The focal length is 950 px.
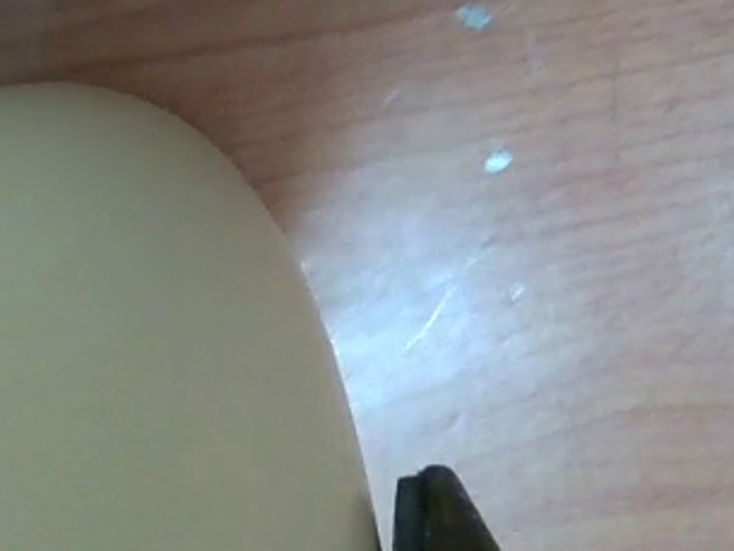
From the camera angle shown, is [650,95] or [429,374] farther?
[429,374]

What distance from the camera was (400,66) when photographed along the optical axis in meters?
0.139

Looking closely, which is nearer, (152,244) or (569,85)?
(152,244)

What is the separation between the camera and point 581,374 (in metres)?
0.163

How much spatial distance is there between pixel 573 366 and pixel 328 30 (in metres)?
0.070

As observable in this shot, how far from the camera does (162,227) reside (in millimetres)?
102

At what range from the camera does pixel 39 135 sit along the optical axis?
11.1 cm

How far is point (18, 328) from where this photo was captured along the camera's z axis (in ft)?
0.243

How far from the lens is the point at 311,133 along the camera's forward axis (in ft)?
0.476

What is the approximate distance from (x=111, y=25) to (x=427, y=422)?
86 millimetres

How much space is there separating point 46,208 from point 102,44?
5.6 centimetres

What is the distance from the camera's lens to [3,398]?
67 millimetres

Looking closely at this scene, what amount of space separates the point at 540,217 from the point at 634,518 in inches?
2.52

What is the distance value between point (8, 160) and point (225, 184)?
39 millimetres

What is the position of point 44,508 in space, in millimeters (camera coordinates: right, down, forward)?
(-21, 15, 61)

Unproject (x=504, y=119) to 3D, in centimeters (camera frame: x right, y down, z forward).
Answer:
(2.1, -2.4, 14.2)

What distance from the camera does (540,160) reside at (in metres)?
0.145

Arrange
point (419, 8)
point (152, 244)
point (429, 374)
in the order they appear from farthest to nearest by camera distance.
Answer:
point (429, 374), point (419, 8), point (152, 244)

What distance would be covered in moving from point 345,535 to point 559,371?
0.089m

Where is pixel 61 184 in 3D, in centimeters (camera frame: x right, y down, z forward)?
(-3.2, -1.0, 9.8)

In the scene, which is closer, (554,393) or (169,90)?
(169,90)

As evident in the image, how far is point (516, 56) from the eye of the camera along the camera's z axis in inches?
5.39

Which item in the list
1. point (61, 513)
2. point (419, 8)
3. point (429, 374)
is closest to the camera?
point (61, 513)
